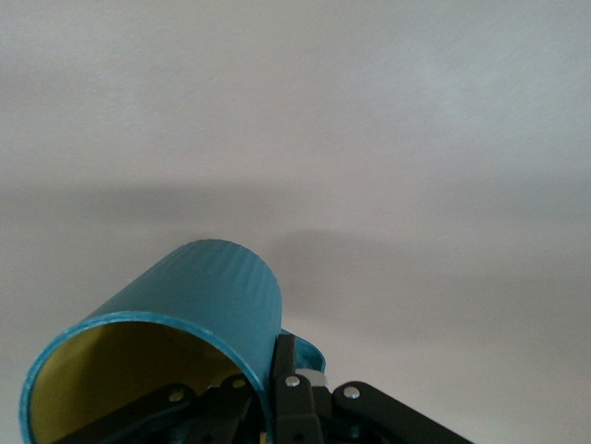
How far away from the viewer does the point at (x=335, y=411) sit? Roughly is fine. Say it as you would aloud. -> eleven centimetres
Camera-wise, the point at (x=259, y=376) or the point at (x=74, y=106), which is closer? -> the point at (x=259, y=376)
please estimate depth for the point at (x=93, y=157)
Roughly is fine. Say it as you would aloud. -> twenty-seven centimetres
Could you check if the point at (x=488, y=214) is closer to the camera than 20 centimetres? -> no
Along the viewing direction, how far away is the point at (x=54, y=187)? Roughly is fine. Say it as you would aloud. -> twenty-eight centimetres
